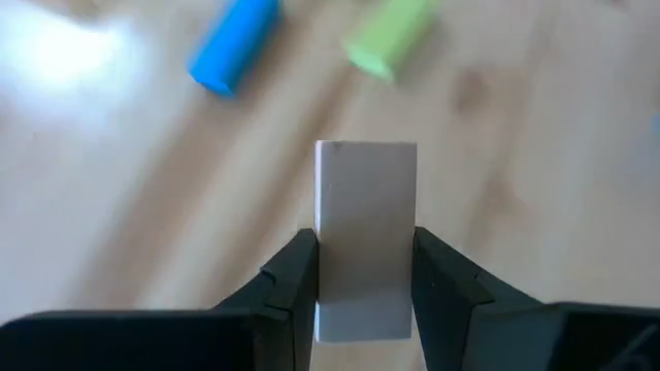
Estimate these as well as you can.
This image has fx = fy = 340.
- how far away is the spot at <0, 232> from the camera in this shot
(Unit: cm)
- Seen from the camera, the spot at <0, 232> lies at a depth of 19.2 cm.
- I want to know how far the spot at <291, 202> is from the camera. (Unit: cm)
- Measured from the camera, the spot at <291, 202> is 18.7 cm away.
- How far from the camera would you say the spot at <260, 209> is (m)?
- The depth of the spot at <260, 209> is 0.186 m.
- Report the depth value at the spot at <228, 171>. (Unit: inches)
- The spot at <228, 171> lies at roughly 7.7 in from the camera.
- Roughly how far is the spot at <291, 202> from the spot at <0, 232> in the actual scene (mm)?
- A string stretched from the spot at <291, 202> to the spot at <0, 232> would measure 171 mm.
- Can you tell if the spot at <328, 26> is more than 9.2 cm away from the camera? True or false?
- True
